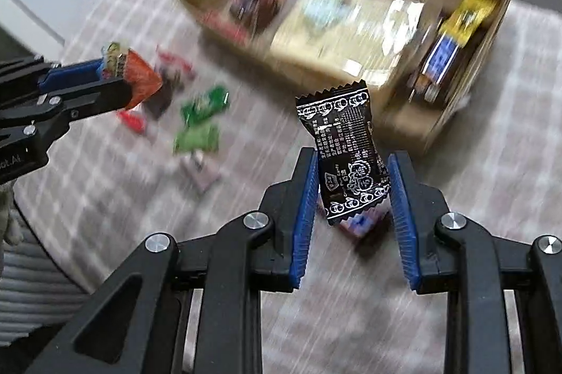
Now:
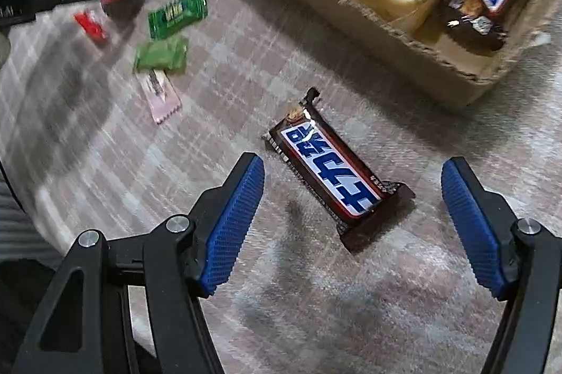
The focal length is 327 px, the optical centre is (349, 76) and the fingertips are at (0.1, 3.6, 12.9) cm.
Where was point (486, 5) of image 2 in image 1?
[432, 80]
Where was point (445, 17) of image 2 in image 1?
[405, 93]
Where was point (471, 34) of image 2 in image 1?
[423, 103]
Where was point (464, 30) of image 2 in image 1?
[418, 100]
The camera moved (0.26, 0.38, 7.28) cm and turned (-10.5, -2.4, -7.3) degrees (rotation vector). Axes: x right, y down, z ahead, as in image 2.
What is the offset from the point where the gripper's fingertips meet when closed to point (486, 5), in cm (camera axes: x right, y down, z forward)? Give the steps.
In image 1: (432, 80)
Lens distortion: too large to triangulate
Depth by eye ≈ 15.2 cm
Right of the camera ≈ 6.9 cm
Down from the camera ≈ -3.6 cm
From the fingertips = (right, down, depth) - fingertips = (6.9, -3.6, 15.2) - (0.1, 3.6, 12.9) = (6.8, -7.2, 2.3) cm
If I closed now, would that point be between the fingertips? no
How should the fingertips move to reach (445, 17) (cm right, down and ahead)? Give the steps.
In image 1: (405, 93)
Lens distortion: too large to triangulate
Depth by eye ≈ 16.3 cm
Right of the camera ≈ 5.0 cm
Down from the camera ≈ -3.1 cm
From the fingertips = (right, down, depth) - fingertips = (5.0, -3.1, 16.3) - (0.1, 3.6, 12.9) = (4.9, -6.7, 3.4) cm
If I closed now, would that point be between the fingertips? no
